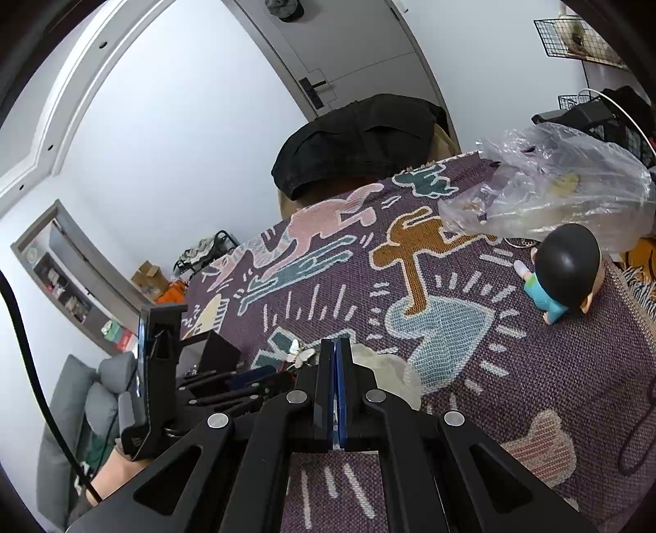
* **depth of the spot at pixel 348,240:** 40 cm
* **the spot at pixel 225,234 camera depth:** 191 cm
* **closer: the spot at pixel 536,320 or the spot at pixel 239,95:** The spot at pixel 536,320
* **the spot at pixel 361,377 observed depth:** 10 cm
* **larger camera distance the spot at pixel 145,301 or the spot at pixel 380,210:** The spot at pixel 145,301
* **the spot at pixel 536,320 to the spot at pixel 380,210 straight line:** 31 cm
